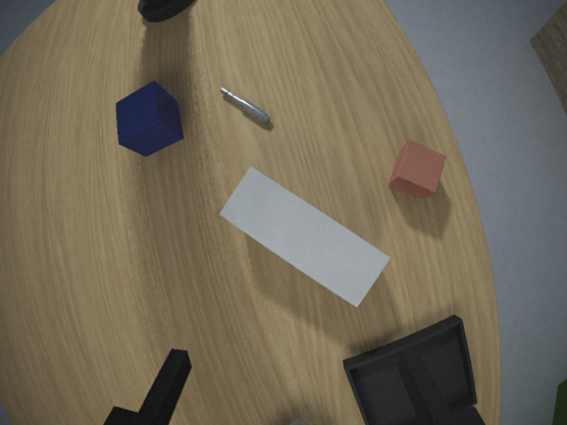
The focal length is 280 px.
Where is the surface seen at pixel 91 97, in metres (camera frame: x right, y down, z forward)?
(-0.261, -0.157, 0.296)

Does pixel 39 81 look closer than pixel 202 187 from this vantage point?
No

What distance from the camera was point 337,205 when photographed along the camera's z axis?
0.236 metres

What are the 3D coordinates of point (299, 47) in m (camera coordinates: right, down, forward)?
(0.014, -0.172, 0.256)

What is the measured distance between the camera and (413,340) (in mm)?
200

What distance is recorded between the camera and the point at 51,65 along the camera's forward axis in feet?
1.078

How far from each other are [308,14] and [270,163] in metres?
0.183

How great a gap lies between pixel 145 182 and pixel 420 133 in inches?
10.83

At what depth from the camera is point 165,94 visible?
243 millimetres

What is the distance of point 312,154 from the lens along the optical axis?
0.243 m

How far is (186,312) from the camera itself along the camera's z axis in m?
0.247

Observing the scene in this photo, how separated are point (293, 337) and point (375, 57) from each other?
282 mm

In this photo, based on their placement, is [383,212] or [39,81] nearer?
[383,212]

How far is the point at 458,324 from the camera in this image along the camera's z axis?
0.193 metres

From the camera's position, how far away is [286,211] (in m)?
0.189

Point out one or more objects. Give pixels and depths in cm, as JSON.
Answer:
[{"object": "cube", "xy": [417, 170], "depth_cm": 19.6}, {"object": "tray", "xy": [389, 386], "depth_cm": 20.9}, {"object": "plug", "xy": [247, 106], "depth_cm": 24.6}, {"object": "block", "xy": [304, 236], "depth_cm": 18.5}]

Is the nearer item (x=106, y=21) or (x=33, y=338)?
(x=33, y=338)

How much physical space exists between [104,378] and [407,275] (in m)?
0.367
